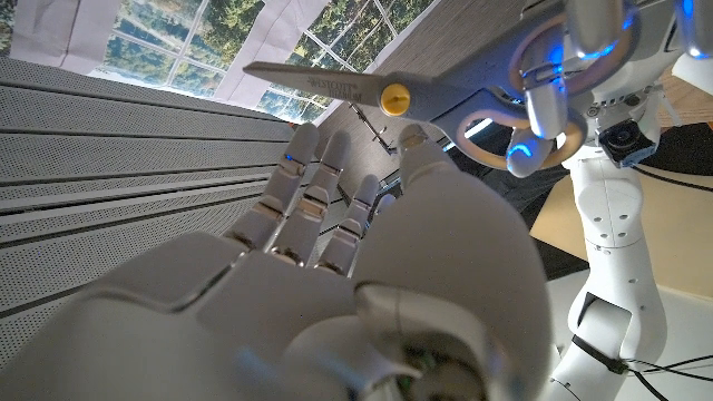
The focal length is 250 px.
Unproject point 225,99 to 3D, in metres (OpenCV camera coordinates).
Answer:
(-0.393, -0.293, 0.719)

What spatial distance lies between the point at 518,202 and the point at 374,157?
1129 millimetres

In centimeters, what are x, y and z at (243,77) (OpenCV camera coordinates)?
(-33.0, -34.2, 69.6)

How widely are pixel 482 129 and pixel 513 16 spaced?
0.62 m

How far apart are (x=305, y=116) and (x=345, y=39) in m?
0.34

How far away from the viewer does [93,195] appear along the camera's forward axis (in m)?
1.00

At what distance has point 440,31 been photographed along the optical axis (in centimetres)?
160.6

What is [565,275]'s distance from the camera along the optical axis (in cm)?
175.5

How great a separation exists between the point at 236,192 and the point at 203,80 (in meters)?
1.02

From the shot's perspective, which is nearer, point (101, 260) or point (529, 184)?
point (101, 260)

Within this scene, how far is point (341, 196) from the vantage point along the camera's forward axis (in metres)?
2.36

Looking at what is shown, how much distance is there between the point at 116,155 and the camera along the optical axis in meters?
1.12

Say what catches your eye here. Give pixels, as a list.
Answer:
- scissors (368, 89)

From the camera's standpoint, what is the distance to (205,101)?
1.66m

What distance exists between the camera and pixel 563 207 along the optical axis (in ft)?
6.70

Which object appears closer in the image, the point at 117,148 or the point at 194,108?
the point at 117,148

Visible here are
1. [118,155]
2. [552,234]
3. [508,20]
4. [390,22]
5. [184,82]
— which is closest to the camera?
[184,82]

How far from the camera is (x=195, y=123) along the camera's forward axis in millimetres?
1530
